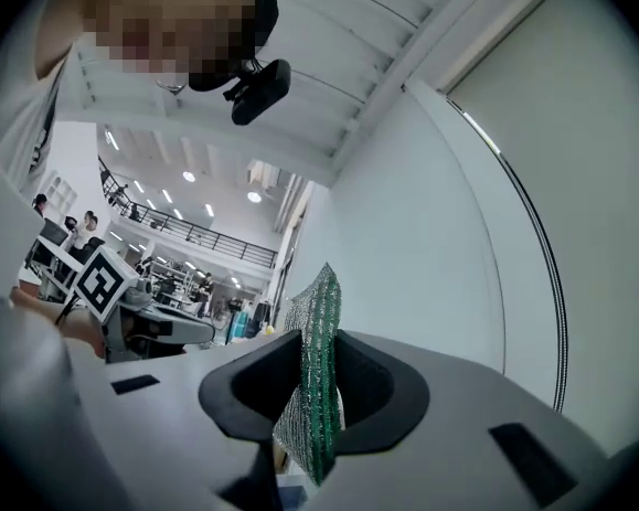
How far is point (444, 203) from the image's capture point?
1.362 ft

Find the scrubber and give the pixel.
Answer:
(316, 379)

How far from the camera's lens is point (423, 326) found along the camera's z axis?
0.382 m

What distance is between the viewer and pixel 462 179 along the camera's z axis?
0.358 m

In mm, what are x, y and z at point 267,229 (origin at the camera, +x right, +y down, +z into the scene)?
(-1753, -885, 5491)

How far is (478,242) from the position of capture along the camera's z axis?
11.81 inches

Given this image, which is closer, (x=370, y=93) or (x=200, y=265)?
(x=370, y=93)

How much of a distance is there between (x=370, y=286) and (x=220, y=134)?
1.648 metres

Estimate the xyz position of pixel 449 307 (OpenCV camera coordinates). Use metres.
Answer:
(0.306, 0.126, 0.331)

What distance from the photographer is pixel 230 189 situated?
16.129ft

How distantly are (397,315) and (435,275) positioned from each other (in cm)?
16.9

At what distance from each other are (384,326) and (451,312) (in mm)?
235

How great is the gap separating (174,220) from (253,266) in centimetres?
320.7

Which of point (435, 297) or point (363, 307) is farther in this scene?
point (363, 307)

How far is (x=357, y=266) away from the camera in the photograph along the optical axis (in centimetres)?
80.5

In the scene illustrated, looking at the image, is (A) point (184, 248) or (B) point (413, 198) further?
(A) point (184, 248)

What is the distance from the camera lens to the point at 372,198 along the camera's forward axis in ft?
2.765

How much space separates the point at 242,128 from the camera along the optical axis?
3.936 ft
